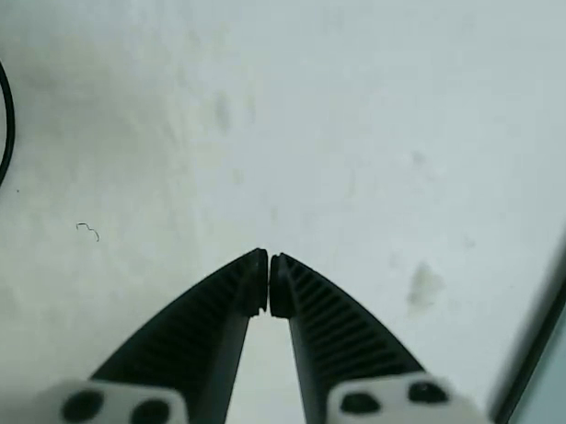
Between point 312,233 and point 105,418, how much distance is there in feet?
0.566

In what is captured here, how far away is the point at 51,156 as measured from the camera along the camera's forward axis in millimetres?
219

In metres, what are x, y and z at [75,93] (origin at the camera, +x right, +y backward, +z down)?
(-0.104, -0.213, -0.060)

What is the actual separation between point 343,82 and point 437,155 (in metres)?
0.067

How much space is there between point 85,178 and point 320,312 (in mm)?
168

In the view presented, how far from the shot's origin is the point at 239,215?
0.762 feet

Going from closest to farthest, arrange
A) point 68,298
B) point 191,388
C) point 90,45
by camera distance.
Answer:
1. point 191,388
2. point 90,45
3. point 68,298

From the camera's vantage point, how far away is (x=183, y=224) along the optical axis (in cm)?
23.2

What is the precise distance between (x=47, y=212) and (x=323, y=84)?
162 mm

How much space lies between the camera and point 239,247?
23.7 cm

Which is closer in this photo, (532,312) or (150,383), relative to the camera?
(150,383)

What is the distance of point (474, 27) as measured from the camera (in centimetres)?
21.5

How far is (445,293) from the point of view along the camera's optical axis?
9.87 inches

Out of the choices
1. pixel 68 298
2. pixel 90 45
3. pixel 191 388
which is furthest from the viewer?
pixel 68 298

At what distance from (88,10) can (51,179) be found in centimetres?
8.7

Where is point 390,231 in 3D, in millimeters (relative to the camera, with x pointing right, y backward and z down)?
(63, -239, 11)

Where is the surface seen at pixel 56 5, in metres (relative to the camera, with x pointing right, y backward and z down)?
(-0.109, -0.202, -0.099)

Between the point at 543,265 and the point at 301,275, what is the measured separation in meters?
0.198

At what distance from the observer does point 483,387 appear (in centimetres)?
26.8

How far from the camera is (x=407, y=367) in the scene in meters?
0.088

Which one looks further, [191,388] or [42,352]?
[42,352]

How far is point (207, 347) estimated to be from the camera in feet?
0.312

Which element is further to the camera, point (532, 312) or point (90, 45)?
point (532, 312)
